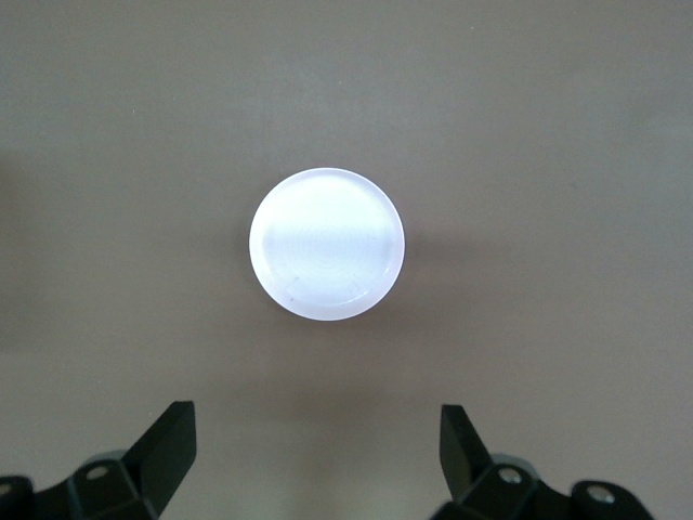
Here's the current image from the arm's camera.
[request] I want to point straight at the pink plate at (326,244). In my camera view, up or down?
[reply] Up.
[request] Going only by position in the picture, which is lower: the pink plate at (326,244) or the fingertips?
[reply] The fingertips.
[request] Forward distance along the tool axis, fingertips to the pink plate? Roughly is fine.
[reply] 14 in.
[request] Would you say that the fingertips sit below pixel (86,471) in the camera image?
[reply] No.
